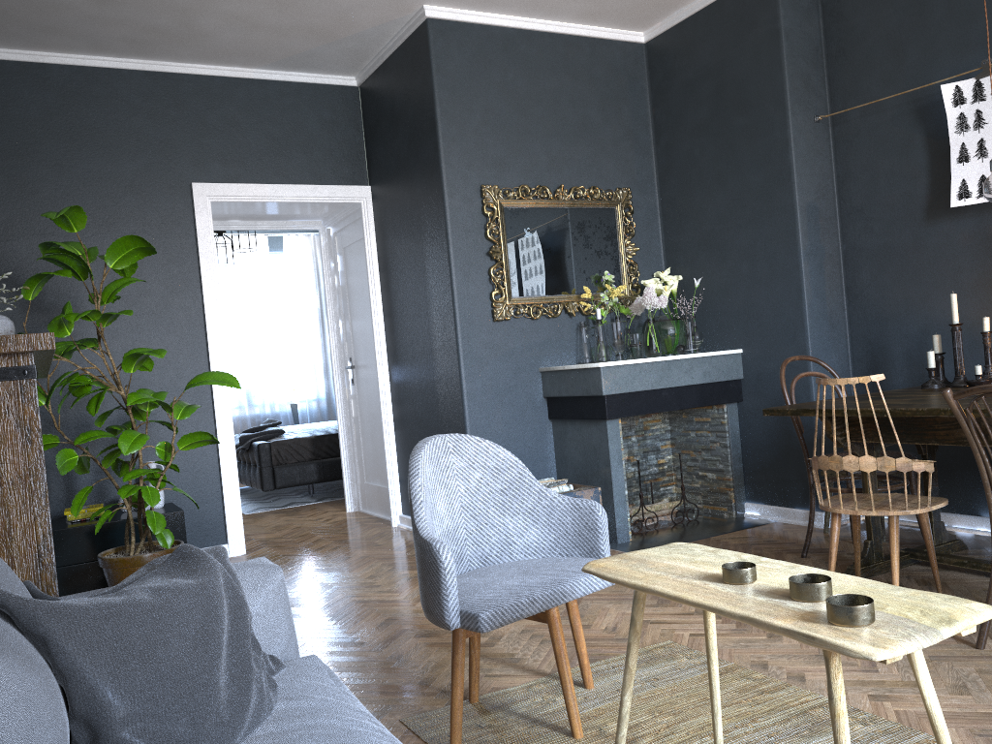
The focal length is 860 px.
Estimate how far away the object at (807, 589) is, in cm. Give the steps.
Edge pixels: (723, 563), (874, 621)
True size ≈ 28.3 cm
Size in pixels = sqrt((874 - 723)^2 + (621 - 563)^2) = 162 px
Distance from the camera = focal length * true size / size in pixels = 860 * 28.3 / 162 = 150.2 cm
